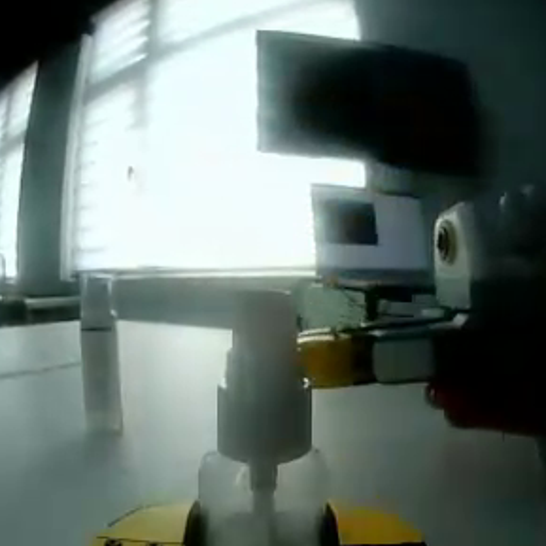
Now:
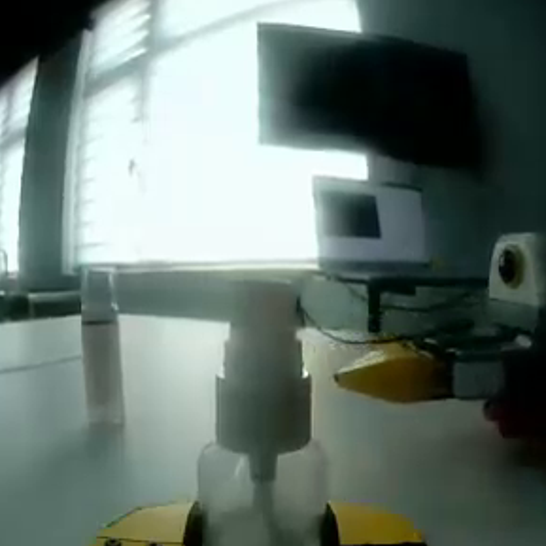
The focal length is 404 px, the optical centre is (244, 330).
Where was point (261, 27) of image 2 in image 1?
[260, 34]
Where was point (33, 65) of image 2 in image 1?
[32, 69]
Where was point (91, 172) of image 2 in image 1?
[90, 178]
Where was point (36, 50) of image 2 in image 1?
[36, 54]
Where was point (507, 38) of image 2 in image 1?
[505, 46]
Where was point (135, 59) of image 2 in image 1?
[134, 65]
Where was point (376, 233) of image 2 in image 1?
[374, 240]
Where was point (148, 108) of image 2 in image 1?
[147, 114]
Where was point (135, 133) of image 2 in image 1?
[133, 138]
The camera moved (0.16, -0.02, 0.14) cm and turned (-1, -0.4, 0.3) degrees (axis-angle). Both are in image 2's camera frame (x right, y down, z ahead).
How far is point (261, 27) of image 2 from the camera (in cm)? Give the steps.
Same point in image 1: (260, 34)
Lens distortion: too large to triangulate
Estimated depth ≈ 84.1 cm
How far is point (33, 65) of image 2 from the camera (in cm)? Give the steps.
Same point in image 1: (32, 69)
Lens distortion: too large to triangulate
Estimated depth ≈ 250.3 cm
